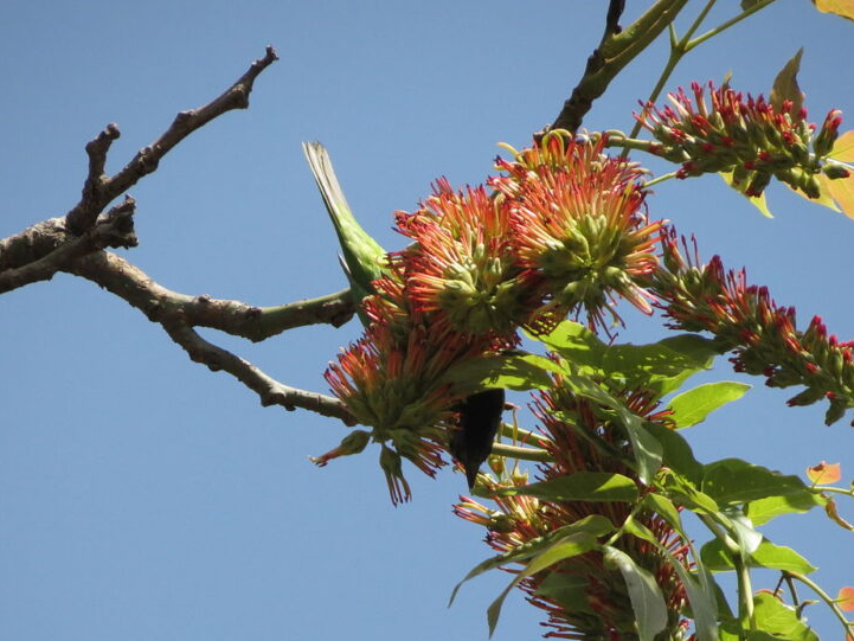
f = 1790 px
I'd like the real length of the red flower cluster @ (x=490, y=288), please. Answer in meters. Around 0.20 meters
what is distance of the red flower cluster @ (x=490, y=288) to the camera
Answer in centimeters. Around 81 centimeters
